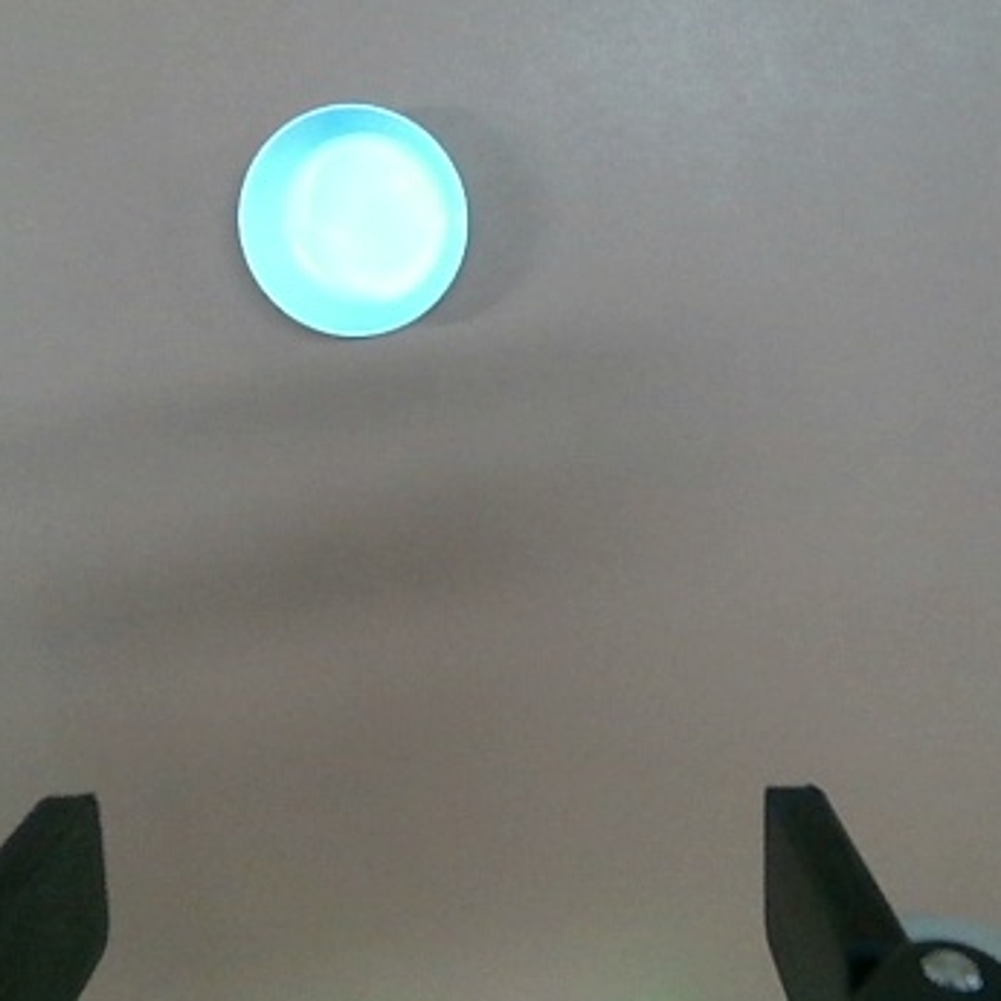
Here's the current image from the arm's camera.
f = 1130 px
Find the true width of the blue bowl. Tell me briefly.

My estimate is 11.9cm.

